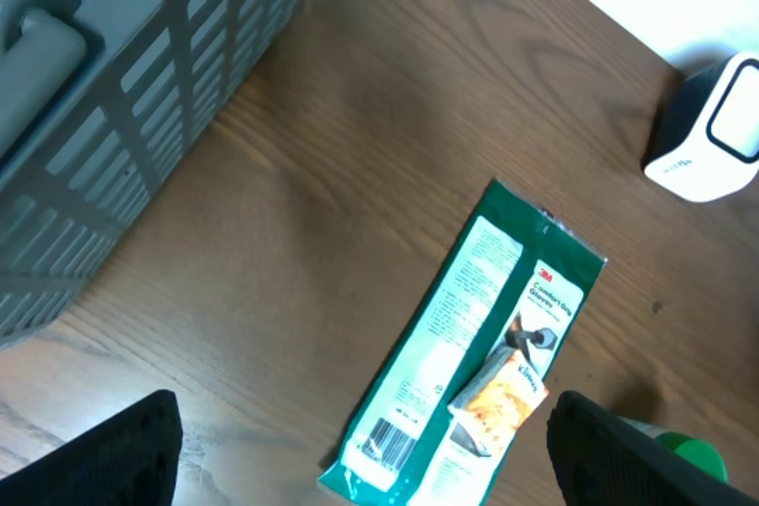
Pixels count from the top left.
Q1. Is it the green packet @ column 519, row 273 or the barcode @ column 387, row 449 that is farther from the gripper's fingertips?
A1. green packet

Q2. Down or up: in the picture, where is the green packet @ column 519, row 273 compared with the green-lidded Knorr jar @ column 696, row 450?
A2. up

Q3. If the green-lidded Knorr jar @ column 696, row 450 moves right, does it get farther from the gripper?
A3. yes

